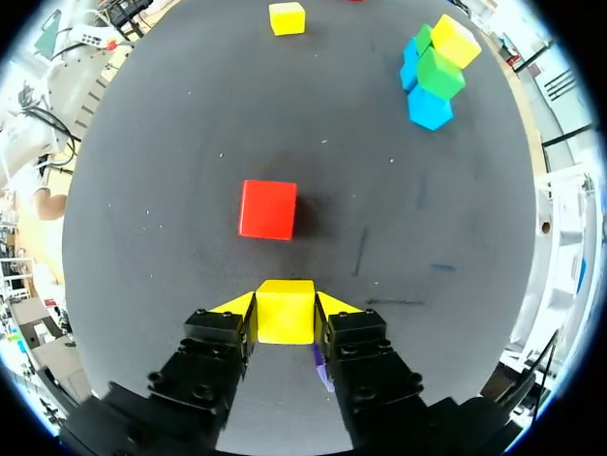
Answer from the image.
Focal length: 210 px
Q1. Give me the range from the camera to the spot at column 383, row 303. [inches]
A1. 5.6 inches

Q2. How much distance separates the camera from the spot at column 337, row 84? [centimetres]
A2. 14.0 centimetres

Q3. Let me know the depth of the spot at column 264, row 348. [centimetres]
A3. 13.9 centimetres

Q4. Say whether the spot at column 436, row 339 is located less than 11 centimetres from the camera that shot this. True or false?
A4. false

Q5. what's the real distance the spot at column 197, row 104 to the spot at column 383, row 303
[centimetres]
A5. 22.5 centimetres

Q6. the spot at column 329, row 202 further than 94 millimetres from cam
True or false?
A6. true

